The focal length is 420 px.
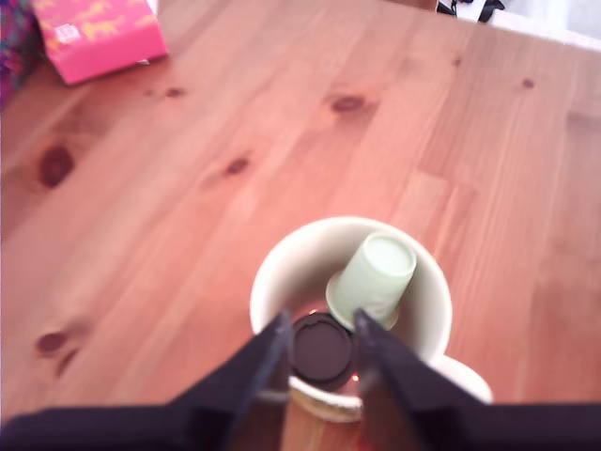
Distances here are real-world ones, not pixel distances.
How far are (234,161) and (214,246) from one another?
0.243 ft

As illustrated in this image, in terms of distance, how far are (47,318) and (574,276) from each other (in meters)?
0.322

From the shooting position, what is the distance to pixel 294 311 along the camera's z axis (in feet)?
0.695

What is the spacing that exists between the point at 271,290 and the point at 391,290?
2.06 inches

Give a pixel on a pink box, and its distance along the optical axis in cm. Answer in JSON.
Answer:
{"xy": [98, 36], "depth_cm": 34.4}

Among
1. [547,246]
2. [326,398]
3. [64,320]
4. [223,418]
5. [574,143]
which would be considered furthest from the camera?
[574,143]

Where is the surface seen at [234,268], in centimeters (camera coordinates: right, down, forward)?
(-4.4, 2.5, 27.0)

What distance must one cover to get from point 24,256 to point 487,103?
35.9 centimetres

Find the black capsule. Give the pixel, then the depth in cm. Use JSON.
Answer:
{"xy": [320, 349], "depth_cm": 19.4}

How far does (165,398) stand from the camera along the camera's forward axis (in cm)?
23.0

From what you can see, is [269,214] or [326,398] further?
[269,214]

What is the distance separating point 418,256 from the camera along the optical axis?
18.6 cm

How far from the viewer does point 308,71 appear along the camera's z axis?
0.371 metres

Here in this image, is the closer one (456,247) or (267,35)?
(456,247)

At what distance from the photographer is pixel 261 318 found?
0.173 m

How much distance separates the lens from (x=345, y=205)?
0.296 meters

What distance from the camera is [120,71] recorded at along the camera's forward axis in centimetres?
37.3

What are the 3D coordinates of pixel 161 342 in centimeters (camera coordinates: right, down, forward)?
(-8.2, 6.6, 24.6)

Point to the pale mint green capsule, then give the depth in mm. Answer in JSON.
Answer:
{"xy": [373, 280], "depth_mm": 184}

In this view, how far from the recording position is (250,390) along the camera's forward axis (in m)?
0.082
